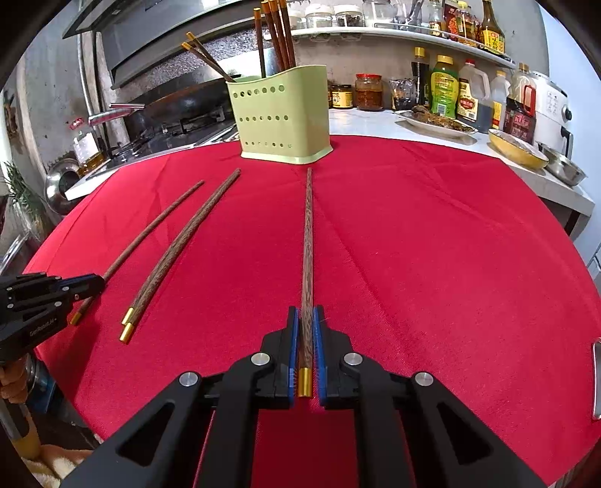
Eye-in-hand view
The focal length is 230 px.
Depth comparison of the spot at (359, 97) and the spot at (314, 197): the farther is the spot at (359, 97).
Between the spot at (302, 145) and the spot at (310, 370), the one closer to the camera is the spot at (310, 370).
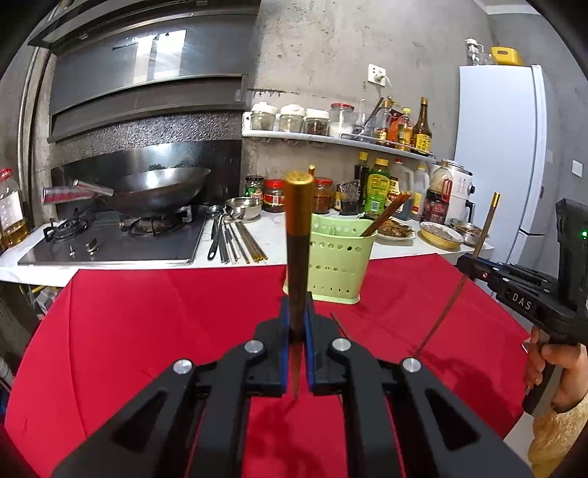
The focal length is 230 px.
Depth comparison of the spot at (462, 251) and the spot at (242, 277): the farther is the spot at (462, 251).
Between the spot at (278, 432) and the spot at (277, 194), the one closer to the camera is the spot at (278, 432).
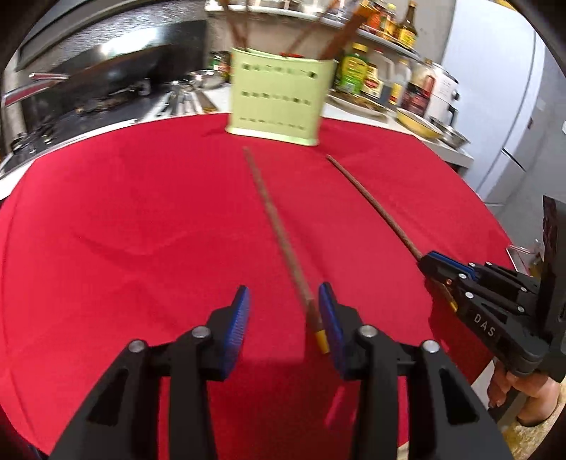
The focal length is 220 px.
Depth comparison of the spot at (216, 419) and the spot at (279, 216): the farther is the spot at (279, 216).
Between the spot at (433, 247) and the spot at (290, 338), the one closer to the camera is the spot at (290, 338).
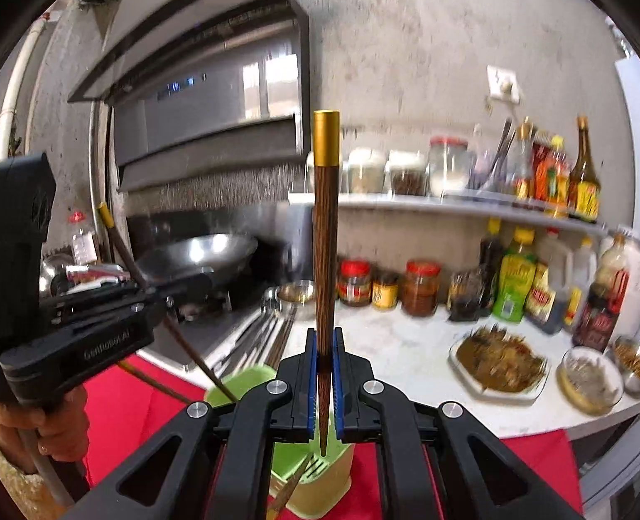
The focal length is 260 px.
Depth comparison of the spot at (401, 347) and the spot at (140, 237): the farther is the spot at (140, 237).
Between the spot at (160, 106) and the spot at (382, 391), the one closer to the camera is the spot at (382, 391).
